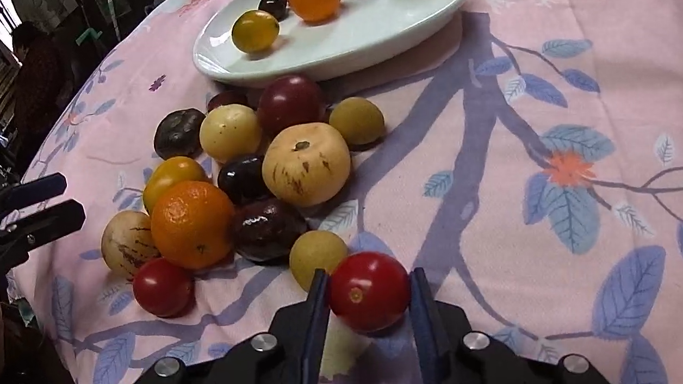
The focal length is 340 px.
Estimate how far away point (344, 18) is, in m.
0.264
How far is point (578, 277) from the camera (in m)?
0.114
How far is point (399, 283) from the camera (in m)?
0.111
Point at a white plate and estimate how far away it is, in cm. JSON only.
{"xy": [380, 26], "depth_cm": 24.3}
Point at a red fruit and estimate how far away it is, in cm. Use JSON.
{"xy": [292, 100], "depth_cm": 17.4}
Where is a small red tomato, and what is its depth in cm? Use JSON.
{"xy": [371, 294], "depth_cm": 10.7}
